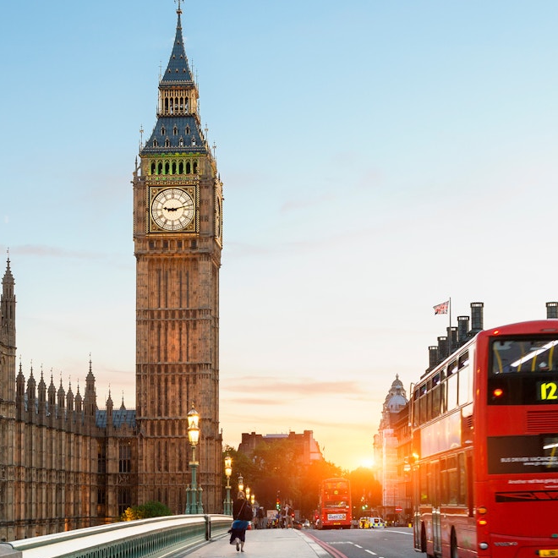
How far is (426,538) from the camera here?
26226 mm

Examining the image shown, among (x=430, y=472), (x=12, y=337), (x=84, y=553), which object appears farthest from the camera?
(x=12, y=337)

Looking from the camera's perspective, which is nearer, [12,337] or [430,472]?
[430,472]

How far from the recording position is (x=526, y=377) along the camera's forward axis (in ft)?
62.3

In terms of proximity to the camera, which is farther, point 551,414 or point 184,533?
point 184,533

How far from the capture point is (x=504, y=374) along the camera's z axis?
19.0 m

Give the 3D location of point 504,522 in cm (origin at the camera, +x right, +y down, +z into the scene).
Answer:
(387, 419, 1922)

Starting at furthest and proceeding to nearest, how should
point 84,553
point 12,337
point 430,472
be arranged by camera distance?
point 12,337 > point 430,472 > point 84,553

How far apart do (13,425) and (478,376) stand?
62.2 meters

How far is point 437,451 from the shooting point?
2350cm

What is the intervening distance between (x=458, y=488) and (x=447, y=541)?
229 centimetres

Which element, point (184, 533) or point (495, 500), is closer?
point (495, 500)

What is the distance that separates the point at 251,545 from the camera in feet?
114

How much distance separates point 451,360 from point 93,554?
793 cm

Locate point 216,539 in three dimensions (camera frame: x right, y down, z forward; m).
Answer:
(-2.53, 10.47, 44.78)

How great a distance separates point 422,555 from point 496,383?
37.4 feet

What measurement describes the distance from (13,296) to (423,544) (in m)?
55.0

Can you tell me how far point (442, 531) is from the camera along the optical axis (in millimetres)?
23343

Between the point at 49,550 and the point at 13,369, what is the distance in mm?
66006

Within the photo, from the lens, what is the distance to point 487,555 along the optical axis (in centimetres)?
1921

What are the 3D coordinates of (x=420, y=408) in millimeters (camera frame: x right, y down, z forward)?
(3346, 3067, 26427)

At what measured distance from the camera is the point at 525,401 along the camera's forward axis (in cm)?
1899

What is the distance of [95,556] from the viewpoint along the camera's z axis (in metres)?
18.8
